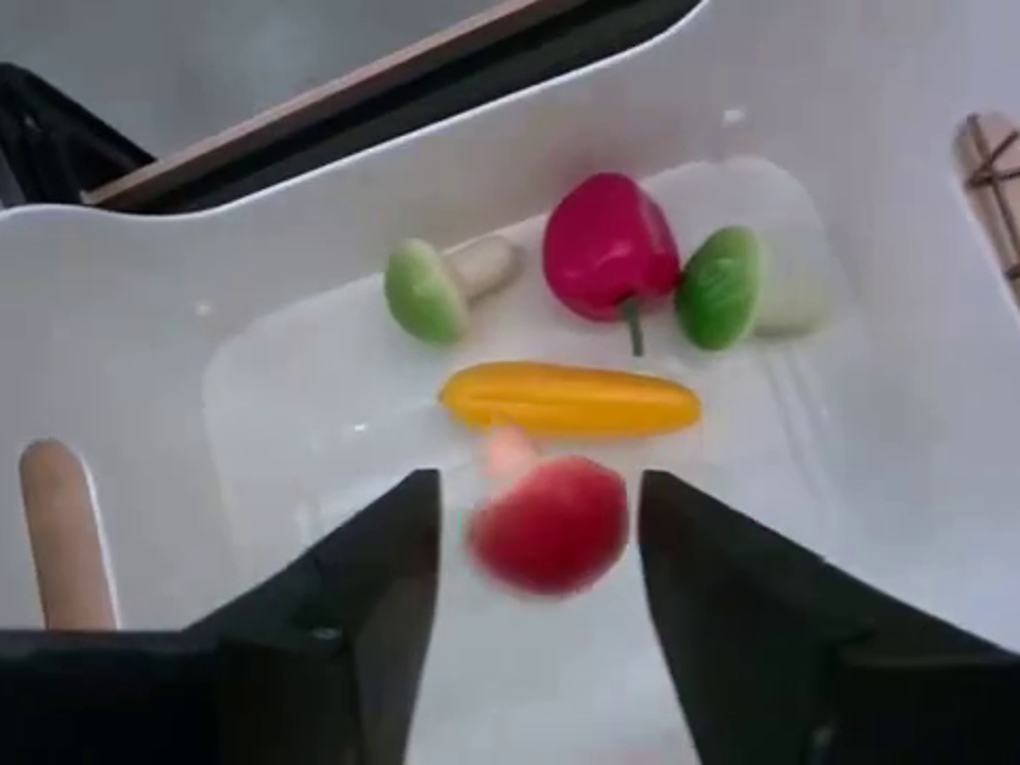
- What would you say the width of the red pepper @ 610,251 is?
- 35mm
